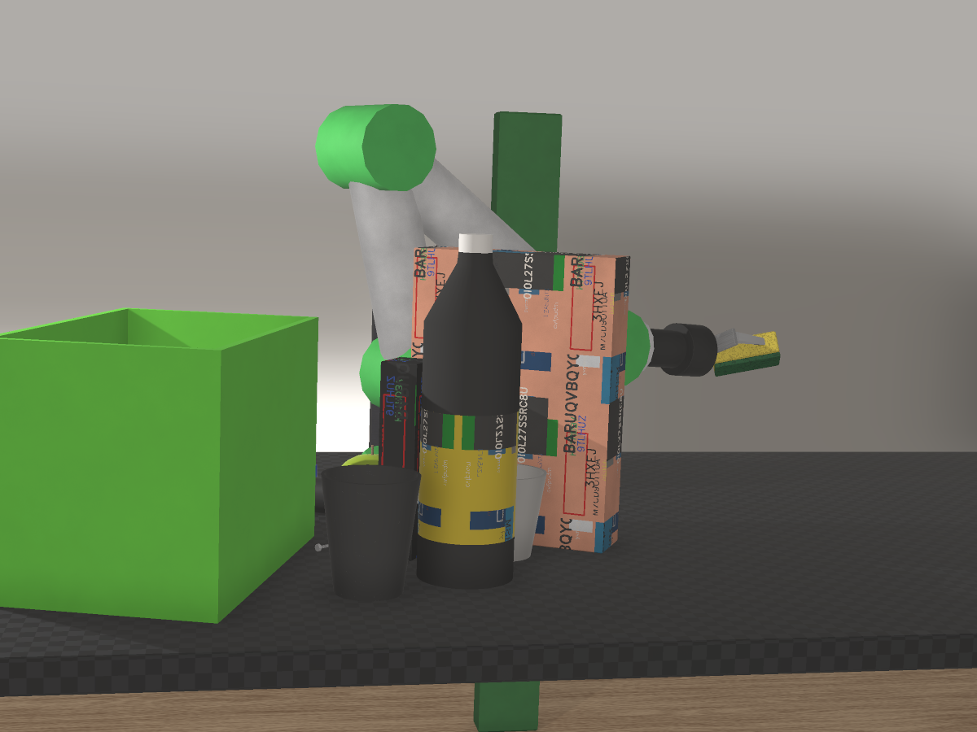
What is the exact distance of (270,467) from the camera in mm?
1299

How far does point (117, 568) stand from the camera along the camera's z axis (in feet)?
3.86

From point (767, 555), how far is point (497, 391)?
359 mm

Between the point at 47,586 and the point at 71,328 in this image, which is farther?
the point at 71,328

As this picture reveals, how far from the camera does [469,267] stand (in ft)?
4.22

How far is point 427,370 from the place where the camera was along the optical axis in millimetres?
1294

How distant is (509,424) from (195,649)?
344 millimetres

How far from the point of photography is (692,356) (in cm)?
193.3

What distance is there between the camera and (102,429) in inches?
45.88

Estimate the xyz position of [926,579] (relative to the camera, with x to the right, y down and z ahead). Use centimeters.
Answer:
(41.2, 20.1, 138.1)

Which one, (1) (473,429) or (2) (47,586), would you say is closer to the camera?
(2) (47,586)

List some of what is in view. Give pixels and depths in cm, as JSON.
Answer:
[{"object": "bottle", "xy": [469, 426], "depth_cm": 127.6}]

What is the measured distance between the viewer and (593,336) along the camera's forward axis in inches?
55.69

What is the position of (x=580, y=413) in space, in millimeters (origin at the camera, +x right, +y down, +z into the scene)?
(90, 46, 1427)

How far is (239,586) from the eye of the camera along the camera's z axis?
48.22 inches

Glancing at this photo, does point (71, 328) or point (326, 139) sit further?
point (326, 139)

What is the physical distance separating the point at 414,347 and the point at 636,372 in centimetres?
45.1

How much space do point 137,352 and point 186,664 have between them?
0.808 ft
